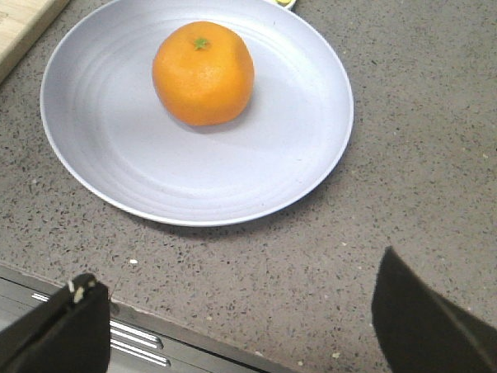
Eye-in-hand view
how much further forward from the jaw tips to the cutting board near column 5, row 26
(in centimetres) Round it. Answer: 26 cm
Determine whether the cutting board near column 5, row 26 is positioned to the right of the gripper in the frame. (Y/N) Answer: N
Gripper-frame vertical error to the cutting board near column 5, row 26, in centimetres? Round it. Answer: up 8 cm
